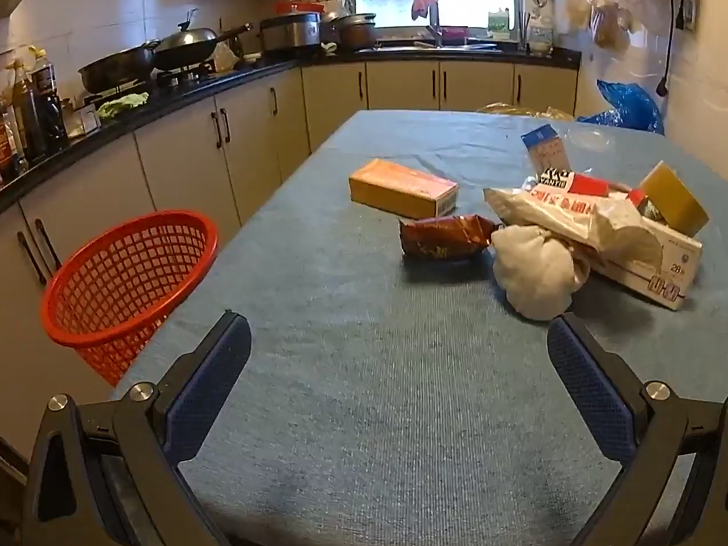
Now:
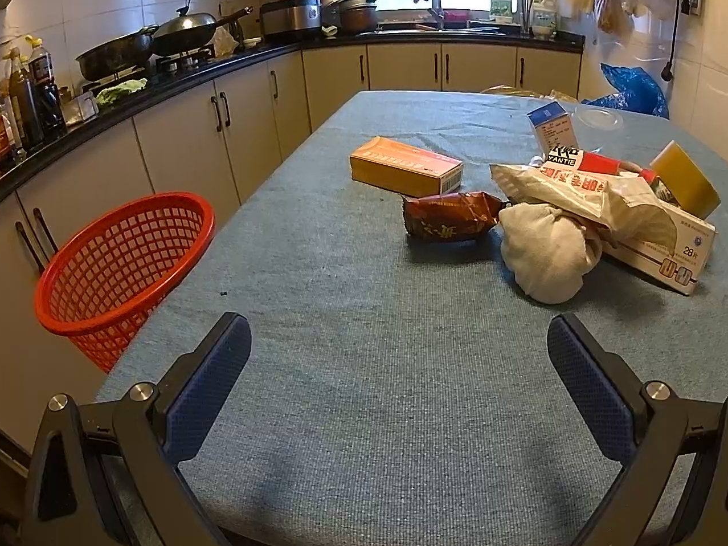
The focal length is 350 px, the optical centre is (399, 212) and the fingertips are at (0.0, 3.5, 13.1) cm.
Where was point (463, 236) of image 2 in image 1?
[457, 256]
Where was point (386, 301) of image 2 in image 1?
[384, 319]
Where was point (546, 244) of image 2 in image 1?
[536, 264]
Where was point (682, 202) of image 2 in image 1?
[671, 220]
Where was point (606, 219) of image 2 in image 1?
[594, 240]
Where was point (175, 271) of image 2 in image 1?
[180, 288]
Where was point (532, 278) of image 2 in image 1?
[522, 296]
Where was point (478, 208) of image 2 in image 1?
[471, 230]
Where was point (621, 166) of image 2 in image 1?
[610, 186]
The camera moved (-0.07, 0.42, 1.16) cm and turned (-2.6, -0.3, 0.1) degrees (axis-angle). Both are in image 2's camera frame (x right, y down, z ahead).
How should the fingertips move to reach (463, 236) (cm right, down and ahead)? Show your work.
Same point in image 1: (457, 256)
Lens distortion: small
Without the rotation = (457, 256) rotated by (2.6, 0.3, -0.1) degrees = (459, 240)
Parallax in x = 459 - 463 = -4 px, too small to triangulate
Depth by eye ~ 23.1 cm
Right of the camera = (x - centre x) * depth / focal length = (463 - 399) * 23.1 / 350 = 4.2 cm
Down from the camera = (y - centre y) * depth / focal length = (236 - 212) * 23.1 / 350 = 1.6 cm
From the fingertips = (right, down, depth) - fingertips = (4.2, 1.6, 23.1) - (0.0, 3.5, 13.1) = (4.2, -1.9, 10.0) cm
Between the fingers? no
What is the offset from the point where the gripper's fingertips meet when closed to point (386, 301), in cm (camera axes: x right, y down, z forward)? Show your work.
Same point in image 1: (384, 319)
Lens distortion: small
Without the rotation = (384, 319) rotated by (2.6, 0.3, -0.1) degrees = (386, 302)
Parallax in y = 302 - 301 = 1 px, too small to triangulate
Depth by eye ~ 20.2 cm
Right of the camera = (x - centre x) * depth / focal length = (386 - 399) * 20.2 / 350 = -0.8 cm
Down from the camera = (y - centre y) * depth / focal length = (301 - 212) * 20.2 / 350 = 5.1 cm
From the fingertips = (right, down, depth) - fingertips = (-0.8, 5.1, 20.2) - (0.0, 3.5, 13.1) = (-0.8, 1.6, 7.1) cm
Between the fingers? no
